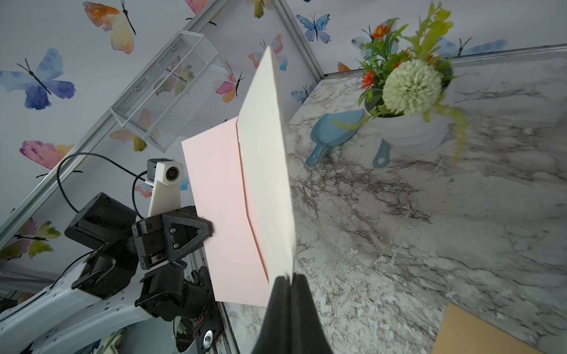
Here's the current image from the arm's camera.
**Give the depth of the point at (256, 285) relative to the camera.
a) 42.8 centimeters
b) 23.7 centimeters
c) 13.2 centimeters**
b

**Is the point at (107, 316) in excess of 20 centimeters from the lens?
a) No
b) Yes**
b

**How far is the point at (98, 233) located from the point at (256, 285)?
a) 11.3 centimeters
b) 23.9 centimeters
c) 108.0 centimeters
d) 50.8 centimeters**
b

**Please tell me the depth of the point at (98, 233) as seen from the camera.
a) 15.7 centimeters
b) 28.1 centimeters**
b

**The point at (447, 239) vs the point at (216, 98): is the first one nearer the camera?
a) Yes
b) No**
a

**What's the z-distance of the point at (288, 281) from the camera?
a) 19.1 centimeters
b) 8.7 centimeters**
b

